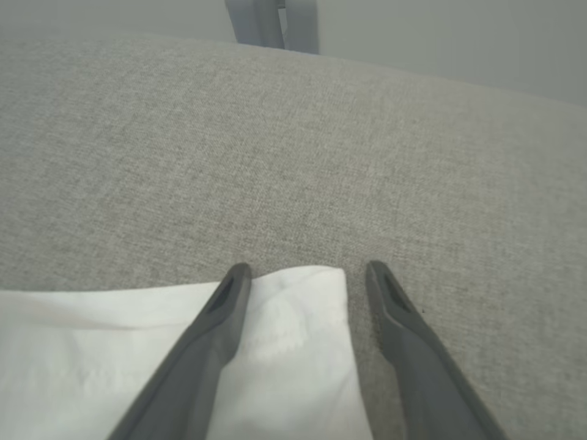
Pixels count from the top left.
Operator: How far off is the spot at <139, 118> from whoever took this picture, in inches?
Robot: 6.1
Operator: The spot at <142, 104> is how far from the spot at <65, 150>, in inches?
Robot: 1.7
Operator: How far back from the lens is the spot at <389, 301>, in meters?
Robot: 0.081
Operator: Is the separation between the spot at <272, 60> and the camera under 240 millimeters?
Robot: Yes.
